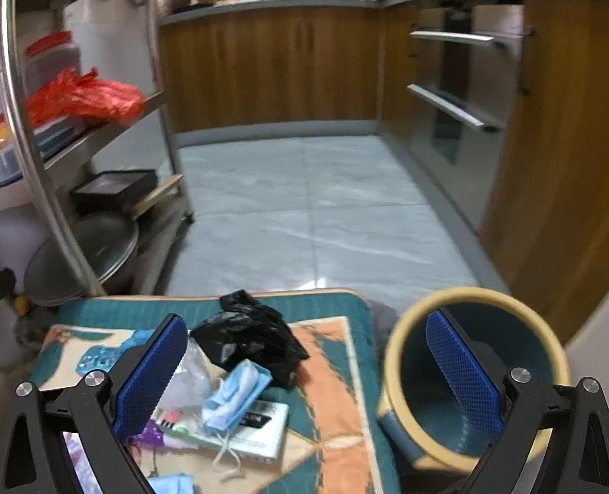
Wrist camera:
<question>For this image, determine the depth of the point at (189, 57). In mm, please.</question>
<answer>1241 mm</answer>
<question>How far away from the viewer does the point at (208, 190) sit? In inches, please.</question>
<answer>45.7 in</answer>
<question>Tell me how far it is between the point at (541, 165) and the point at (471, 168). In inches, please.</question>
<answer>11.0 in</answer>
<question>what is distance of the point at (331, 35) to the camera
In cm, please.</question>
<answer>121.0 cm</answer>
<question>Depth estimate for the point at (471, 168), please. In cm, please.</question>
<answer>69.3 cm</answer>
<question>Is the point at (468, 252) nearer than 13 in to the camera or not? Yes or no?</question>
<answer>no</answer>
